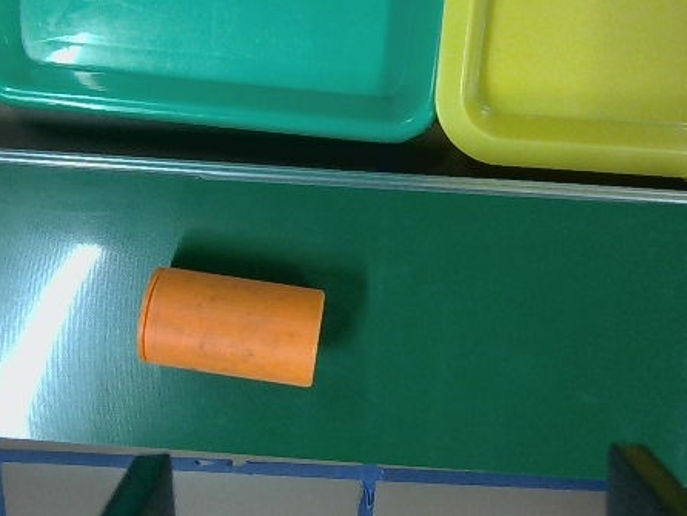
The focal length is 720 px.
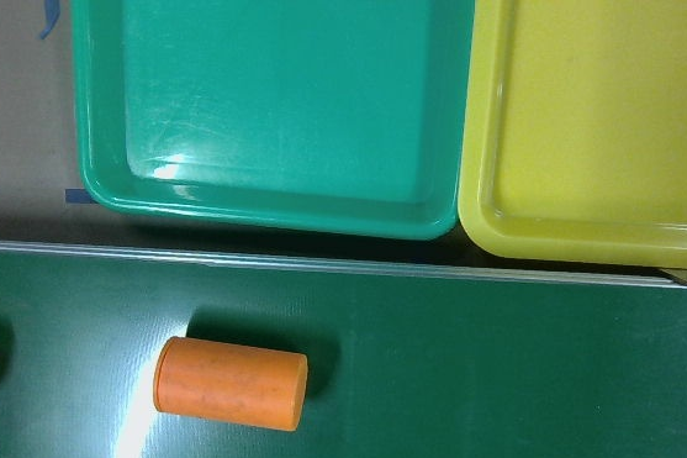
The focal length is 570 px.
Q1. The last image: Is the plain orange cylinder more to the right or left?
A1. left

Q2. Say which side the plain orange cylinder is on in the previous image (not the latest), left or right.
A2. left

